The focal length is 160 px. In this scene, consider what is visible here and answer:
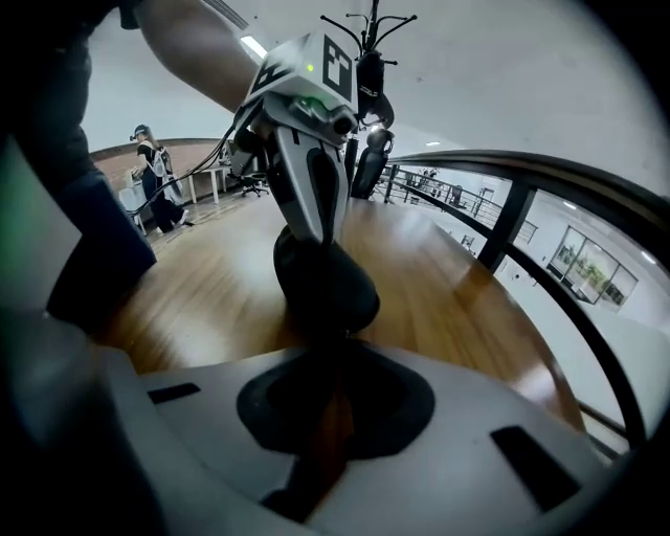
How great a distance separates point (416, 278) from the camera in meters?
0.211

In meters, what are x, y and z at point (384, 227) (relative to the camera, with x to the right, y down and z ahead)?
(0.116, -0.091, 0.379)

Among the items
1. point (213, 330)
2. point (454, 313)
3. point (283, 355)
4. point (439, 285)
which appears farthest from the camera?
point (439, 285)

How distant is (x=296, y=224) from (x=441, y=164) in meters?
0.859

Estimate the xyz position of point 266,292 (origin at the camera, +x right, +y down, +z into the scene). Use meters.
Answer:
(-0.075, 0.030, 0.156)

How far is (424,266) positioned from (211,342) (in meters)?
0.291

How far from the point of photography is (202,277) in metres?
0.158

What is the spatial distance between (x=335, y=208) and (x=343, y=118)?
8.8 cm

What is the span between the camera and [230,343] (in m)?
0.103

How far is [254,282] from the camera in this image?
167 millimetres

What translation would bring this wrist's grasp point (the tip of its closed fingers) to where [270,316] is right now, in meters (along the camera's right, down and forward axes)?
(-0.054, -0.006, 0.026)

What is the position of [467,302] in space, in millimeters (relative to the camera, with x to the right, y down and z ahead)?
(179, 52, 180)

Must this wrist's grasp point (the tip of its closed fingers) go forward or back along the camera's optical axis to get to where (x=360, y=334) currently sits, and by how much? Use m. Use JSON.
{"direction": "forward", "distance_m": 0.023}

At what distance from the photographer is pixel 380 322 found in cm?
14.4

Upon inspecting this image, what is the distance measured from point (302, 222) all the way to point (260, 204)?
1.370ft

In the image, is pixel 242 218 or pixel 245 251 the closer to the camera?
pixel 245 251

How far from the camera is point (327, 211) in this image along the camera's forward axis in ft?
0.494

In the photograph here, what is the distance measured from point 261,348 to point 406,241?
12.75 inches

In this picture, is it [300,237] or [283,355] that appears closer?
[283,355]

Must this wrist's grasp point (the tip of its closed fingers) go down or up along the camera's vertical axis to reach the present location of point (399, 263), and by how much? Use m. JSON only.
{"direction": "up", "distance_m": 0.055}

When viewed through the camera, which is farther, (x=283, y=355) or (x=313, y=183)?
(x=313, y=183)

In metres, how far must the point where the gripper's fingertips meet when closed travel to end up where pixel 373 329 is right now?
0.050

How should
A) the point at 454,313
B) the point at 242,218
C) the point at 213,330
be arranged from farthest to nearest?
1. the point at 242,218
2. the point at 454,313
3. the point at 213,330

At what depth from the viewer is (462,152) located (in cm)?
42.7

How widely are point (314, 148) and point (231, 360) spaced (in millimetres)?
190

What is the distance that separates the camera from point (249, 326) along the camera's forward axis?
4.75 inches

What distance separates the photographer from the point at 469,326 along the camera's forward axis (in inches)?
5.75
